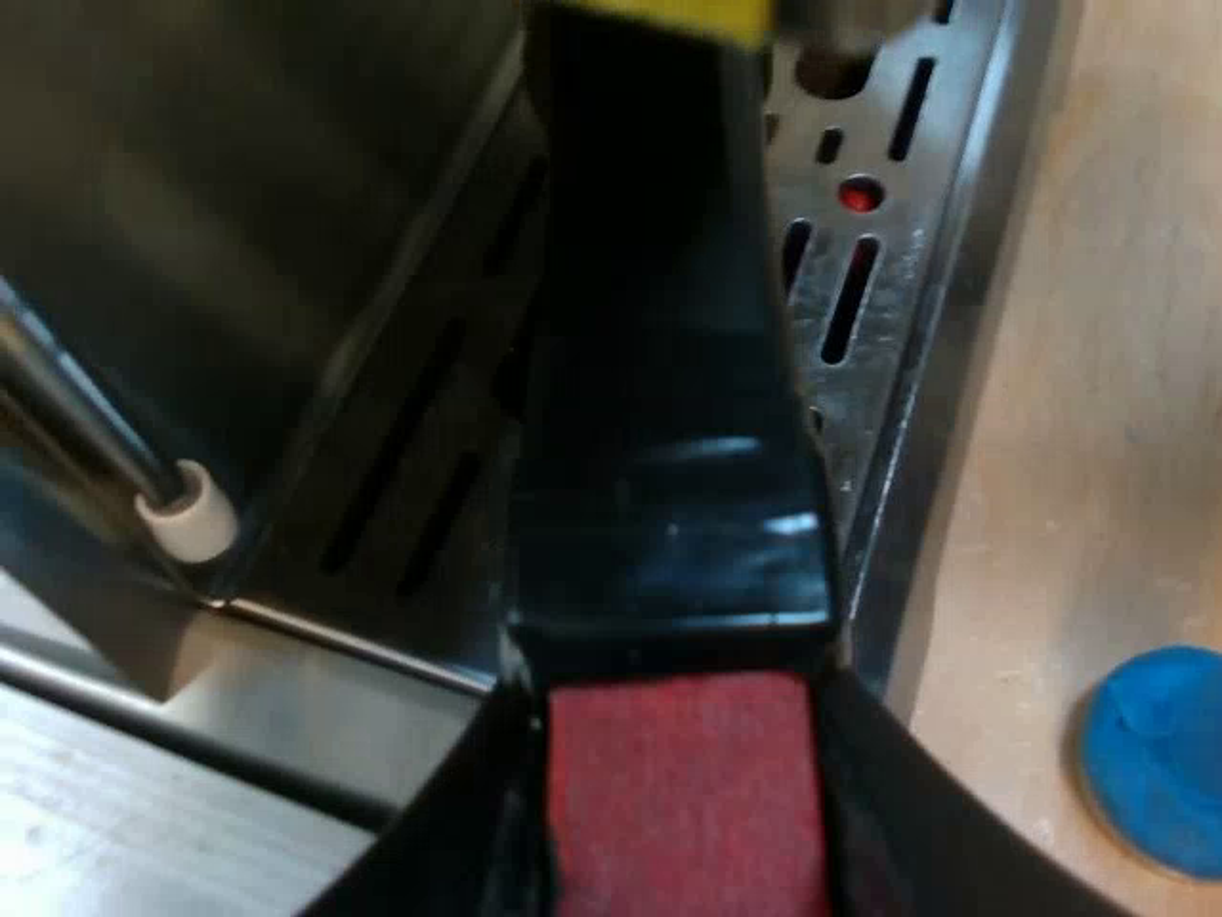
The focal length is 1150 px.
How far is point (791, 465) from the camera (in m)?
0.094
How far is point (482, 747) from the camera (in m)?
0.095
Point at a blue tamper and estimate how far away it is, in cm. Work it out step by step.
Position in the image: (1158, 753)
Opposite edges: (1150, 652), (1150, 856)
Size in the image = 856 - 652 = 204 px
Actual size ≈ 4.3 cm
Depth = focal length · actual size / size in the image = 1150 · 4.3 / 204 = 24.2 cm
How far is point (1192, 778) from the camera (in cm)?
23.8
